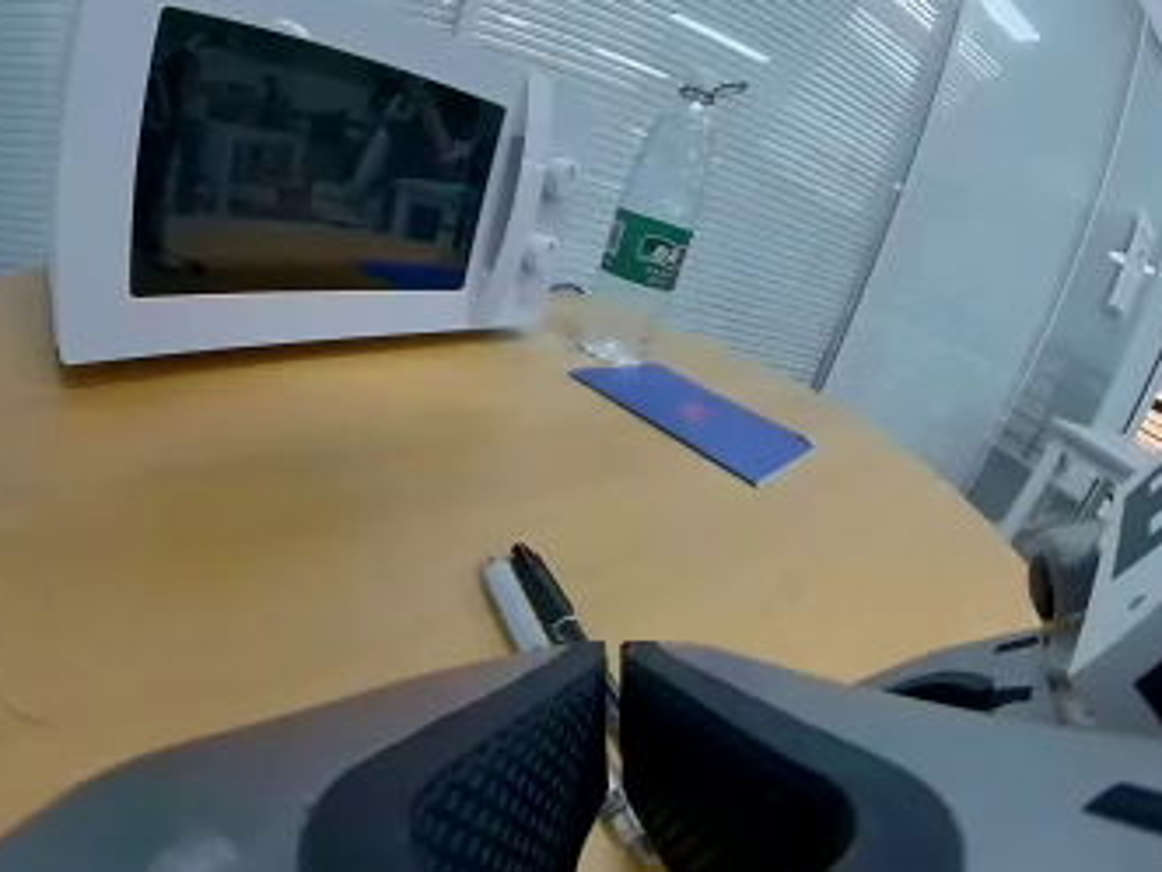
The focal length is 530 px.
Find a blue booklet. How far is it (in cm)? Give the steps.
Location: (698, 418)
Endpoints: (594, 368), (788, 465)
Size in pixels = √((788 - 594)² + (465 - 368)²) = 217 px
Actual size ≈ 21.0 cm
Depth = focal length × actual size / size in pixels = 530 × 21.0 / 217 = 51.3 cm
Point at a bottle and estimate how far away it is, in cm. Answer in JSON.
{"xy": [656, 211], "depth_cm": 52.5}
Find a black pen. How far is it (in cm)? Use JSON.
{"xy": [547, 604], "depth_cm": 21.4}
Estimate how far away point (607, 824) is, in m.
0.139
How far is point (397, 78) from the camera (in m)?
0.321
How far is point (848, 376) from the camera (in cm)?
141.6
